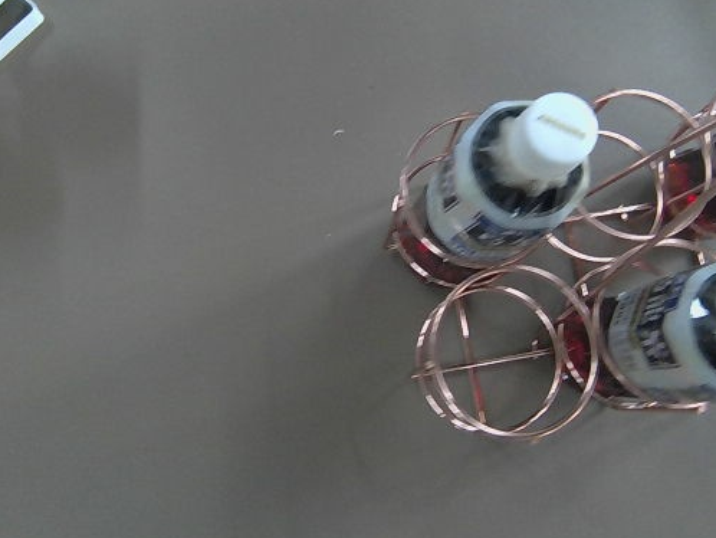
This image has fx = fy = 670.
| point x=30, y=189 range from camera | 18.5 inches. |
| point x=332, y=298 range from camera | 18.1 inches. |
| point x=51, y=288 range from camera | 18.0 inches. |
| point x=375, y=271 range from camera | 18.2 inches. |
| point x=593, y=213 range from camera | 18.6 inches. |
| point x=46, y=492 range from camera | 16.9 inches. |
